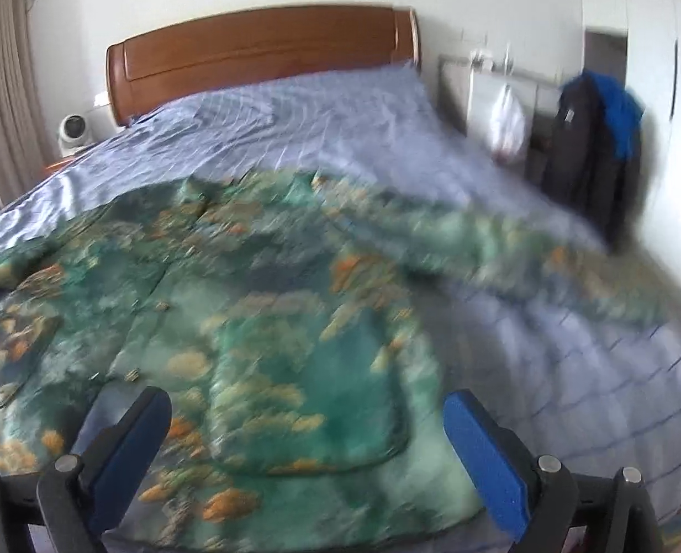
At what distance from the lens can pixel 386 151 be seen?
816mm

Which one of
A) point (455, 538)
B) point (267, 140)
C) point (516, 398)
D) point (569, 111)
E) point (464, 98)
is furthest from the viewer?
point (464, 98)

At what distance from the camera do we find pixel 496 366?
0.909ft

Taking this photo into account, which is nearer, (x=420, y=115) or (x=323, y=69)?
(x=420, y=115)

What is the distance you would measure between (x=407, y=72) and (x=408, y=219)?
5.260ft

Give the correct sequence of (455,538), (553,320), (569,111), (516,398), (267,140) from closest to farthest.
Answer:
(455,538) < (516,398) < (553,320) < (267,140) < (569,111)

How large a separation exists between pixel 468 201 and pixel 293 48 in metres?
1.587

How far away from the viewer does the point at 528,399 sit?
0.243 meters

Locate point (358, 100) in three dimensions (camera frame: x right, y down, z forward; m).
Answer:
(0.103, -0.836, 1.461)

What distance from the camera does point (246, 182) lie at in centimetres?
58.4

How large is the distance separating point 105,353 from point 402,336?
264mm

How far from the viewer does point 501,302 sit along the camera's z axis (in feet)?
1.132

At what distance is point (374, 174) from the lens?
65.7 centimetres

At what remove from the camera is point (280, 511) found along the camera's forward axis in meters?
0.155

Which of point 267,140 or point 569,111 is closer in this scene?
point 267,140

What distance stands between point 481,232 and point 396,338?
0.755 ft

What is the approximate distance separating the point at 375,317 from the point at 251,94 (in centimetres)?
157.6

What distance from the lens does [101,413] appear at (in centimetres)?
19.5

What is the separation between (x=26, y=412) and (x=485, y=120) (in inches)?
78.89

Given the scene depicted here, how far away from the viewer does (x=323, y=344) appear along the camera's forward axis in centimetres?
26.1

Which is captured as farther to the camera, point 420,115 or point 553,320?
point 420,115

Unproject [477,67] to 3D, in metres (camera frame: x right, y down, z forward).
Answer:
(0.787, -1.158, 1.513)

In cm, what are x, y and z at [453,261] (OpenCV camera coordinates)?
(12.7, -1.7, 36.8)
